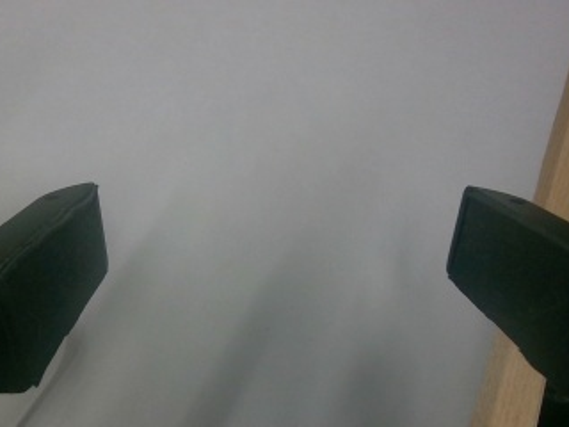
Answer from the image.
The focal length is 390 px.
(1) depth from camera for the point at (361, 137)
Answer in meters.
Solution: 0.177 m
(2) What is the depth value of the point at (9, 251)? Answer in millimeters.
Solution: 61 mm
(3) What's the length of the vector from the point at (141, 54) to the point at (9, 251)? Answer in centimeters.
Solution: 19.4 cm
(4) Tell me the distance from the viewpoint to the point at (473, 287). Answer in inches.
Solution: 3.6 in
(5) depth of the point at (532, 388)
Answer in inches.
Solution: 4.7 in
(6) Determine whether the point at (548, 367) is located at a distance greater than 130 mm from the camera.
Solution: no
